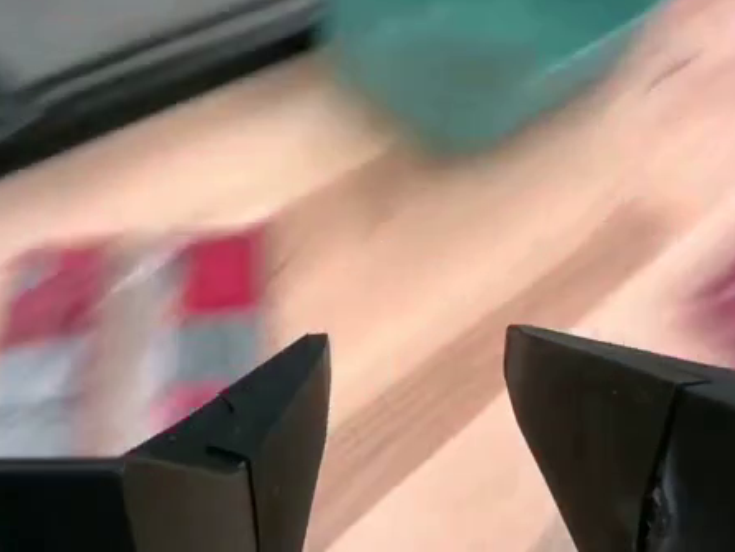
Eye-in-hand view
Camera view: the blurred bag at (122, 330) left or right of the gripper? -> Left.
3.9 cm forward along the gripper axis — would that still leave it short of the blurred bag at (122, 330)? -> Yes.
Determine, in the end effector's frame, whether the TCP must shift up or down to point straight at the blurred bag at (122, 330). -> Down.
